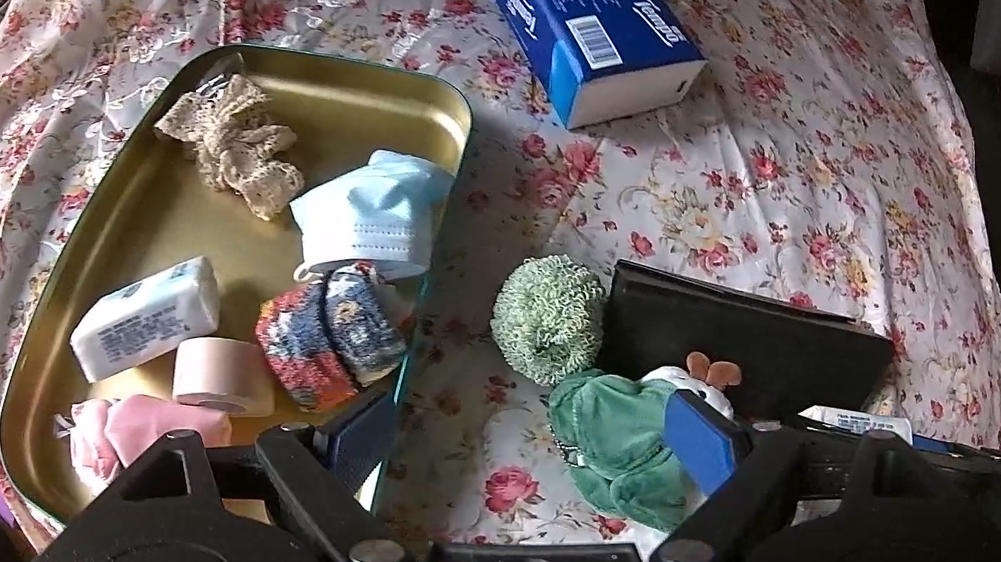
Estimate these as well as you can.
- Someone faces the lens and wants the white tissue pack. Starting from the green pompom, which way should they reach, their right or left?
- Right.
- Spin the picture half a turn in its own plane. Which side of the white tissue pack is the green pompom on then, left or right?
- Left.
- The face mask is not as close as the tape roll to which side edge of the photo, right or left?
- Left.
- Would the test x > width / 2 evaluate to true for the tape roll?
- No.
